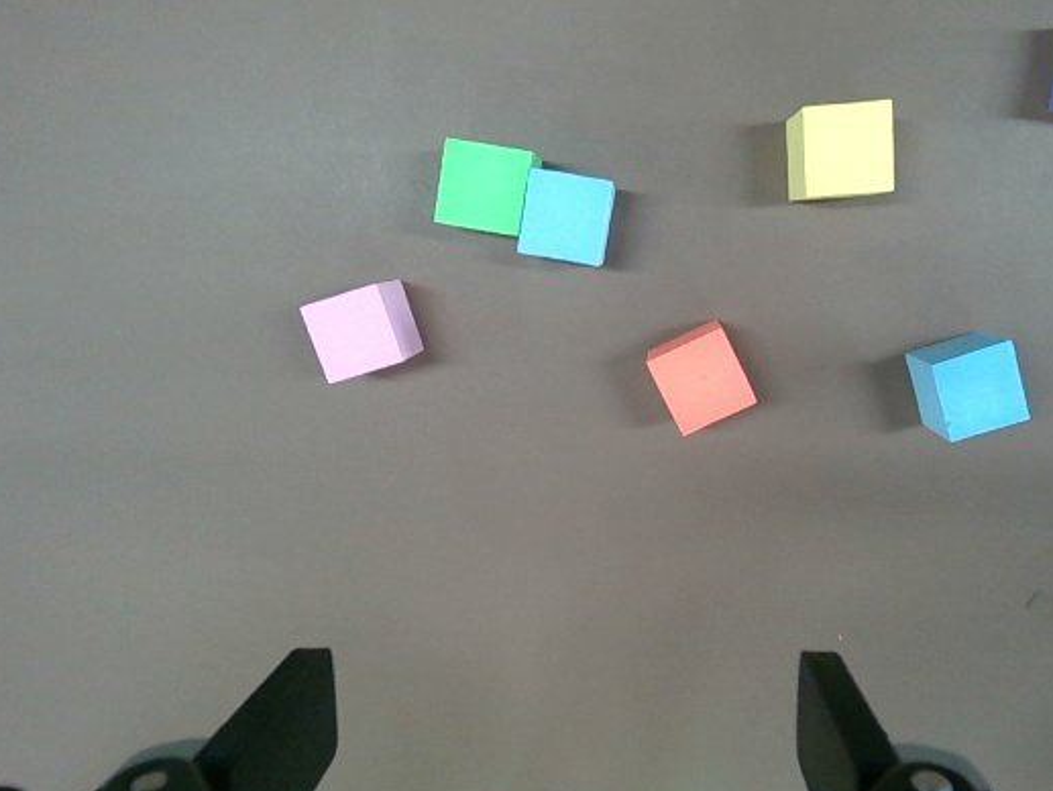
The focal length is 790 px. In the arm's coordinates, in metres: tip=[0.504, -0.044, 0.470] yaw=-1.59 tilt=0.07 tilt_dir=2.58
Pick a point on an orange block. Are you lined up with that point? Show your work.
Orange block: at (697, 370)
Spot straight below the gripper: (625, 385)
Gap right in the picture ≈ 0.055 m
Gap up in the picture ≈ 0.019 m
Picture right, in the arm's axes = (cos(yaw), sin(yaw)) = (cos(-1.59), sin(-1.59)) = (-0.019, -1.000)
Picture up, in the arm's axes = (-sin(yaw), cos(yaw)) = (1.000, -0.019)
Move = gap right × picture right + gap up × picture up = 0.055 × (-0.019, -1.000) + 0.019 × (1.000, -0.019) = (0.018, -0.055) m
Goal = tip + move = (0.504, -0.044) + (0.018, -0.055) = (0.522, -0.099) m
Length of the move = √(0.018² + (-0.055)²) = 0.058 m
Lined up (within 0.02 m)? 0.058 ≥ 0.02, so no
